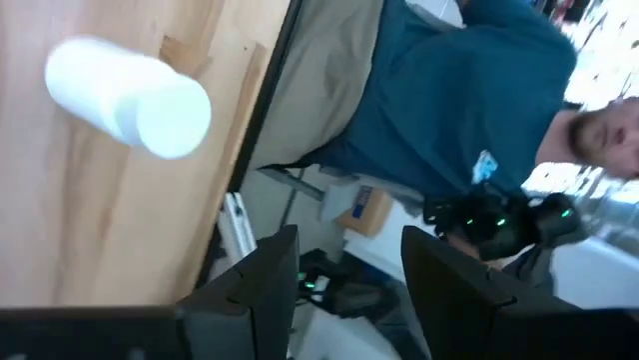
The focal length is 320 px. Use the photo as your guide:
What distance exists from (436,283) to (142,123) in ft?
0.41

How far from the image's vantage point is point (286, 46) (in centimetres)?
29.4

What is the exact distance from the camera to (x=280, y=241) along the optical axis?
0.09 m

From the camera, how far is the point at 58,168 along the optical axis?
176mm

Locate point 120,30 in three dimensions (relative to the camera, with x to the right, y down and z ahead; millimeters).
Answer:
(-110, -83, 174)

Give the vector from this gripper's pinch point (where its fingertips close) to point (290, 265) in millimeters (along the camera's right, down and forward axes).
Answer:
(-19, 3, -23)

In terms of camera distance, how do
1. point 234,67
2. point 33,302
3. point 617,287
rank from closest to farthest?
1. point 33,302
2. point 234,67
3. point 617,287

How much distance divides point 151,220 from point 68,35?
135mm

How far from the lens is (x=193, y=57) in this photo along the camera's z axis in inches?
8.62

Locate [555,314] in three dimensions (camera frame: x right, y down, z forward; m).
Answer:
(0.033, 0.019, 0.045)

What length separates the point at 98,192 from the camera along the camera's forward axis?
20.1 cm

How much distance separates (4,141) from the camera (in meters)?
0.15

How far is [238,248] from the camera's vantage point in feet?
0.97

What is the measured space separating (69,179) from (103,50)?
83mm

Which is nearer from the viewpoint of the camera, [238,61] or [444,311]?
[444,311]

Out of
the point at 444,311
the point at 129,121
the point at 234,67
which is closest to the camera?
the point at 444,311

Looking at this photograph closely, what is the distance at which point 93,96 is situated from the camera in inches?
5.20

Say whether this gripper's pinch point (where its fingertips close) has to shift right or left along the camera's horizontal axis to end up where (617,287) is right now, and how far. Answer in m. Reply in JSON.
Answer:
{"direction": "right", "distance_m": 1.653}

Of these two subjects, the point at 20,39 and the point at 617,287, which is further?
the point at 617,287

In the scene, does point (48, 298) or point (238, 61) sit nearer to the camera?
point (48, 298)

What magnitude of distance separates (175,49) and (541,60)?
490 mm

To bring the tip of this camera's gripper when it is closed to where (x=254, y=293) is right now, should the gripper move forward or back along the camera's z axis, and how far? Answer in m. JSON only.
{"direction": "back", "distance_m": 0.047}

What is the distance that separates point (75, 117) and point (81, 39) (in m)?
0.04

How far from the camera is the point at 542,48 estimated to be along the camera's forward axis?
0.46 metres

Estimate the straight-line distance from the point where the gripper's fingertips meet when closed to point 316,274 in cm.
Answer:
40.9

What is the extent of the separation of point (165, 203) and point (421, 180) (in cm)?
36.7

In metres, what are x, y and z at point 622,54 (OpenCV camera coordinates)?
(1.913, -0.818, 2.040)
